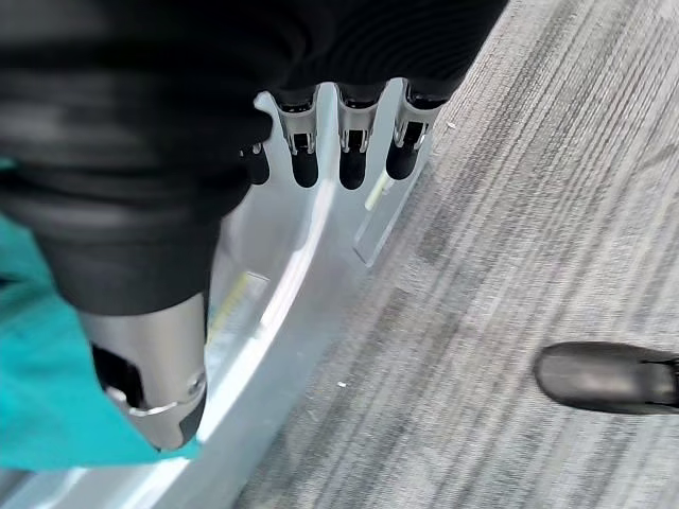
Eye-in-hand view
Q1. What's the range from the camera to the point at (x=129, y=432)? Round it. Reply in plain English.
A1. Somewhere near 15 centimeters.

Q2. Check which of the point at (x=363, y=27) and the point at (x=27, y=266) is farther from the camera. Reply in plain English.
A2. The point at (x=27, y=266) is farther.

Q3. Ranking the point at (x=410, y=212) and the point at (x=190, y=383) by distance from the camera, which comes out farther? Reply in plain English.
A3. The point at (x=410, y=212) is the farther one.

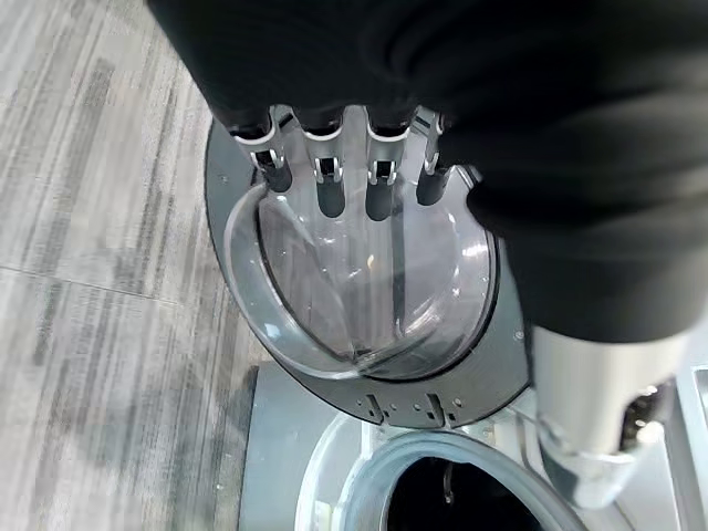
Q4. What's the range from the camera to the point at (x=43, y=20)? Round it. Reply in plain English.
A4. Somewhere near 54 centimeters.

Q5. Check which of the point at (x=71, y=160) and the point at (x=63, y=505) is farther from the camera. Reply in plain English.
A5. The point at (x=71, y=160) is farther.

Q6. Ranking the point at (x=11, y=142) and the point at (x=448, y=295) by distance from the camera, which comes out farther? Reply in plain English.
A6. The point at (x=11, y=142) is the farther one.

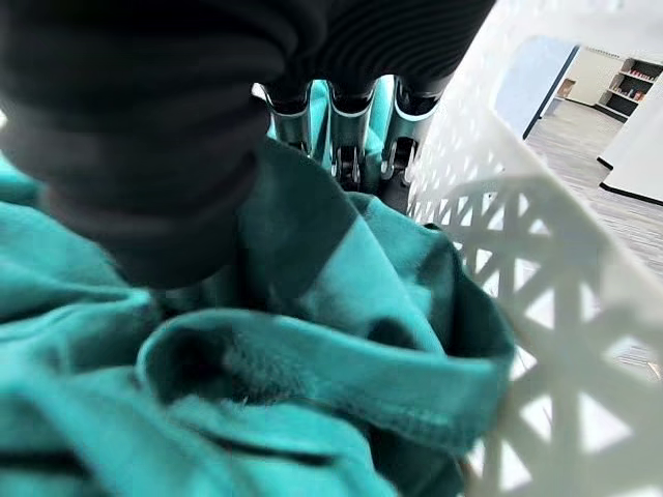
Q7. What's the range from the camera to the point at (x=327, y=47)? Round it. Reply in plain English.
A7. Somewhere near 8 centimeters.

